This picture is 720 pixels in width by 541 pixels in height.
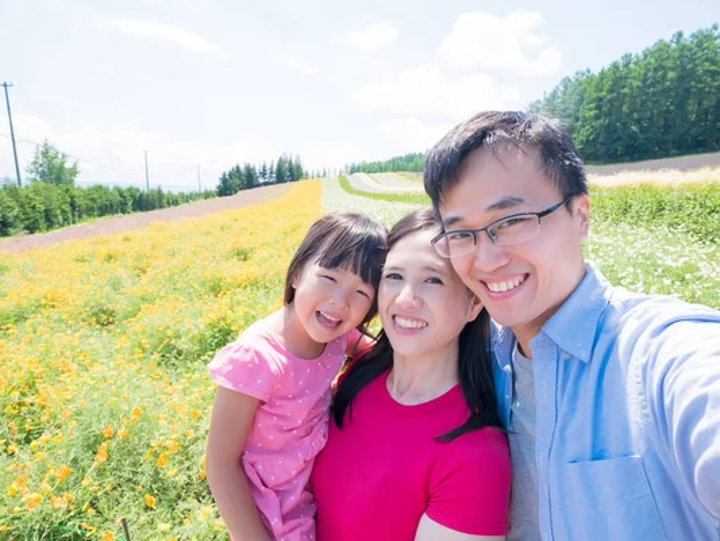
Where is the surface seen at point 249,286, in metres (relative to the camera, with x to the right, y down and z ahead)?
(-1.64, 0.23, 6.87)

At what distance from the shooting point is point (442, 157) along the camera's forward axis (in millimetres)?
1266

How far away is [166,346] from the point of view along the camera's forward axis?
4.66m

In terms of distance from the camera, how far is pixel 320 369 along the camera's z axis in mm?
1773

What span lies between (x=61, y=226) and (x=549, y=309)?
119 feet

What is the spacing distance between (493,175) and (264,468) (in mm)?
1230

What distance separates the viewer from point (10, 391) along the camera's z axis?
363 centimetres

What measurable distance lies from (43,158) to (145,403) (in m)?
64.8

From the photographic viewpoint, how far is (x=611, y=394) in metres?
1.01

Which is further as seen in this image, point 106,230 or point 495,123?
point 106,230

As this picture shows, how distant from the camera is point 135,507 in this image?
2.38 meters

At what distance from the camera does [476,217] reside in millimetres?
1205

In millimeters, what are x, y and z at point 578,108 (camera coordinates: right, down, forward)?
(25473, -18772, 53012)

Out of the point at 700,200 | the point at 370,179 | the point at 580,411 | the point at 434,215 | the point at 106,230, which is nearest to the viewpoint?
the point at 580,411

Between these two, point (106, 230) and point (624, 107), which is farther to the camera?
point (624, 107)

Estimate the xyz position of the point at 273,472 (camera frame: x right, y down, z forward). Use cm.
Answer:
(-30, 70, 159)

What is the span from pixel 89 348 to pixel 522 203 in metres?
4.69

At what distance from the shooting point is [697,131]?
46.9 meters

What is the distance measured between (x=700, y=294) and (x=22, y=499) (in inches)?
239

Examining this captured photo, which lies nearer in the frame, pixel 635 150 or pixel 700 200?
pixel 700 200

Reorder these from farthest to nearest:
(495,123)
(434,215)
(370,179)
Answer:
(370,179), (434,215), (495,123)

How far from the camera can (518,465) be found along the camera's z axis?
131cm

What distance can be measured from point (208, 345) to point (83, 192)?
38222mm
